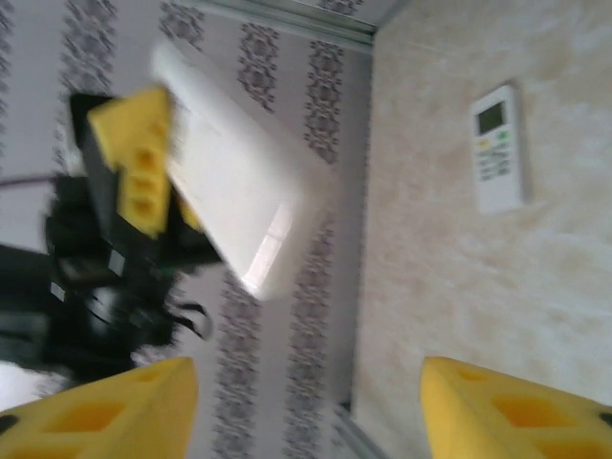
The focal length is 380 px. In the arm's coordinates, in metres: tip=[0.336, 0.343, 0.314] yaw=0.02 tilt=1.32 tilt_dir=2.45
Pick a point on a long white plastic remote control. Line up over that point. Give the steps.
Long white plastic remote control: pixel (499, 158)
Where the gripper would land: right of the image
Gap right in the image ≈ -0.181 m
Gap up in the image ≈ 0.180 m
Image right, in the arm's axes = (cos(yaw), sin(yaw)) = (cos(0.02), sin(0.02)) = (1.000, 0.020)
Image up, in the arm's axes = (-sin(yaw), cos(yaw)) = (-0.020, 1.000)
Move = gap right · image right + gap up · image up = -0.181 · (1.000, 0.020) + 0.180 · (-0.020, 1.000) = (-0.185, 0.176) m
Target = tip + move = (0.336, 0.343) + (-0.185, 0.176) = (0.151, 0.519) m
Length of the move = √((-0.185)² + 0.176²) = 0.255 m
Already lined up (within 0.02 m)? 0.255 ≥ 0.02, so no
